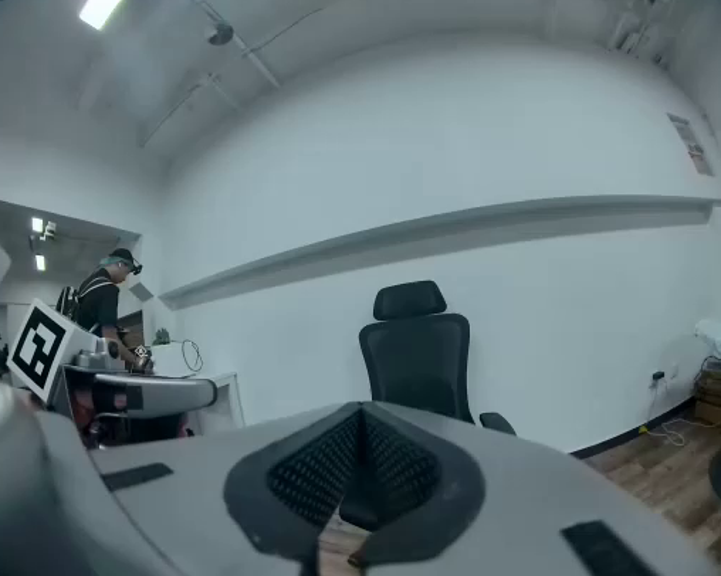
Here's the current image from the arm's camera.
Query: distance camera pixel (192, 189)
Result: 150.0 cm
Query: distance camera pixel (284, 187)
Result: 117.2 cm
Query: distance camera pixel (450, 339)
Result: 88.4 cm
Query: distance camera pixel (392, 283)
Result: 107.5 cm
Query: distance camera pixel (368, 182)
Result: 101.1 cm
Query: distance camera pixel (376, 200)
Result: 99.0 cm
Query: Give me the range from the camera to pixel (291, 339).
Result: 122.5 cm
